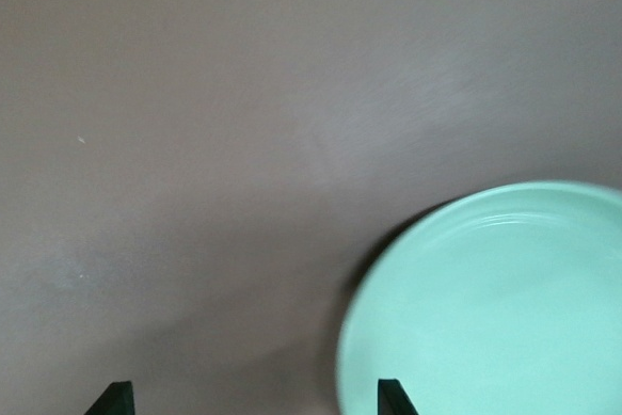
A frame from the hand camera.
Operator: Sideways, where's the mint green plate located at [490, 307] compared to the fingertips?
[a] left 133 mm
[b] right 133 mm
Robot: b
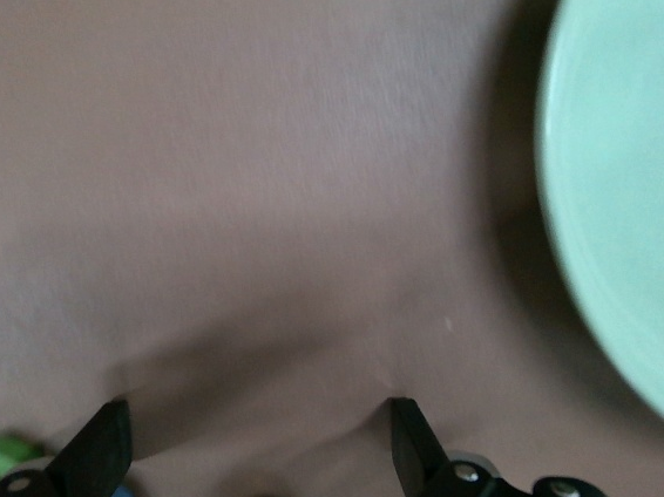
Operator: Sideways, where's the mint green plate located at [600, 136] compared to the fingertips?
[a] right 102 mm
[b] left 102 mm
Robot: a
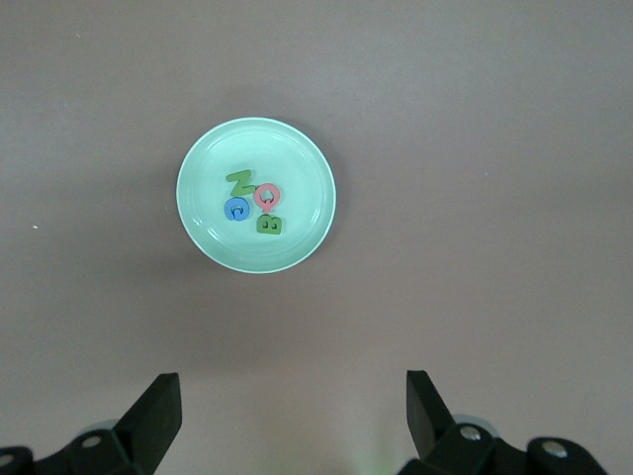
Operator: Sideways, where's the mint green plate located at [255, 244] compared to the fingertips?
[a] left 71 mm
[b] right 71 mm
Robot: a
